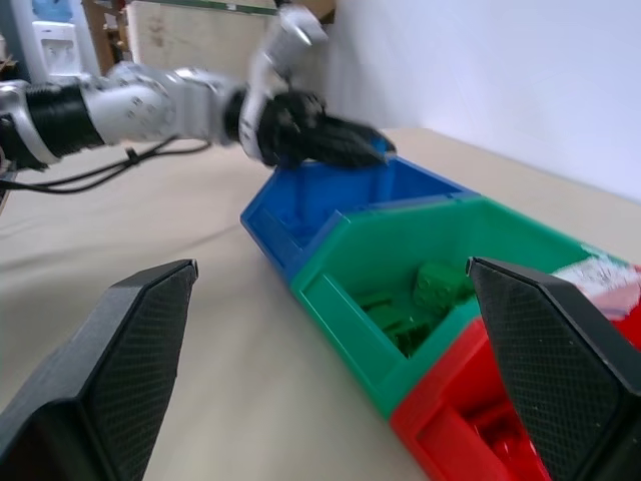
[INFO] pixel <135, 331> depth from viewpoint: 2.7 inches
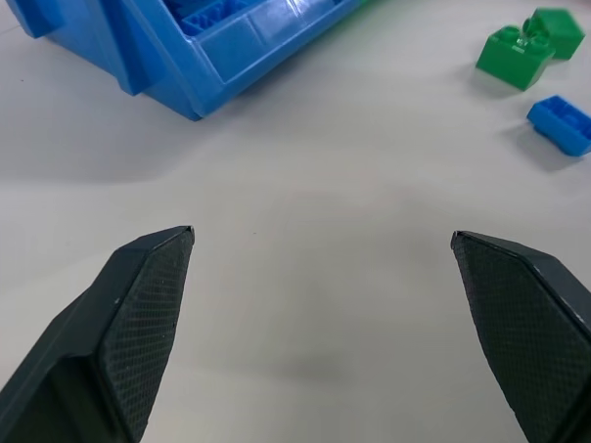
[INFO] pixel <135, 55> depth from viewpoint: 7.2 inches
